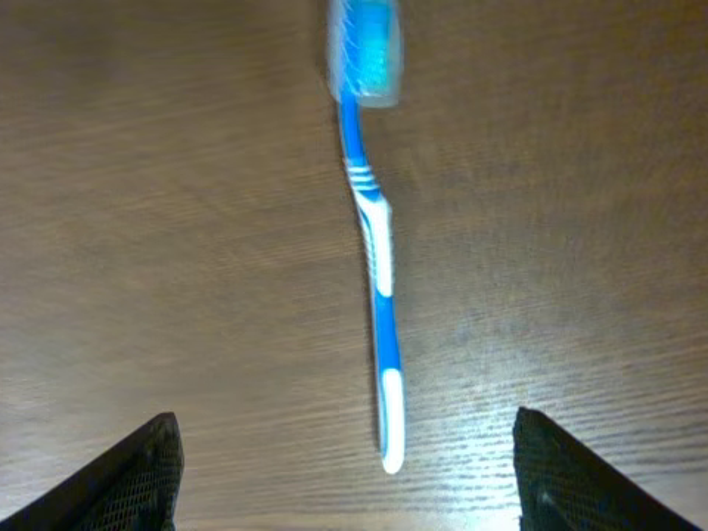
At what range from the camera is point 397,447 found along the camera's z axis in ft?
0.666

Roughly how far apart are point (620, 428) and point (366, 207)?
0.155m

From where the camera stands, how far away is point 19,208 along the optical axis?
187 millimetres

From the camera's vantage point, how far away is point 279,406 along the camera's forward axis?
210 millimetres

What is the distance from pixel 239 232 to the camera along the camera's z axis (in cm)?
19.4

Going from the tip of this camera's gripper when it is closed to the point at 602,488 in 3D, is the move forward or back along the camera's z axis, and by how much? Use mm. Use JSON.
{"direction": "back", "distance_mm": 29}

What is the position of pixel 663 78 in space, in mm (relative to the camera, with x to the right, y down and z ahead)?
(122, -74, 192)

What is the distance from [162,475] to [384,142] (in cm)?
14.3

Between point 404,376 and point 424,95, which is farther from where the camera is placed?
point 404,376

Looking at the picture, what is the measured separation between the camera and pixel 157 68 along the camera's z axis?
180mm

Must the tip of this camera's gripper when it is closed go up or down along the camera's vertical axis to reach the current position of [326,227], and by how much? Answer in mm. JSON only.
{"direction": "up", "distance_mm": 50}

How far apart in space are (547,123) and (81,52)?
18.3 centimetres

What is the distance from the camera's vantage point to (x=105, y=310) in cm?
19.7

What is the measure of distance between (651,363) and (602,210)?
7.4 centimetres

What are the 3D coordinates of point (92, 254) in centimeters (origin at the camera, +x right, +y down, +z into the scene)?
(-10.8, -0.5, 19.2)

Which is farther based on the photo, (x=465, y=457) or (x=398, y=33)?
(x=465, y=457)

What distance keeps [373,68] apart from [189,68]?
71mm

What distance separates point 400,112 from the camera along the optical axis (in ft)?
0.618

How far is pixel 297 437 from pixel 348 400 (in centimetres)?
2.9

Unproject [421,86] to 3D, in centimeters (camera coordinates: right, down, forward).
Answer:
(2.6, -7.0, 18.7)

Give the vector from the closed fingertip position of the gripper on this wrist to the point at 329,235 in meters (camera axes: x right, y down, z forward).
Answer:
(-0.006, -0.047, 0.101)

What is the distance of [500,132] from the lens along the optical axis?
19.2cm

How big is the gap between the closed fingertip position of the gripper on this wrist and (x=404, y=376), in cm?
11.9

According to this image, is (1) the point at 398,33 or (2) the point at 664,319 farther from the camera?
(2) the point at 664,319

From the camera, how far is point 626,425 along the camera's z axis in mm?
221
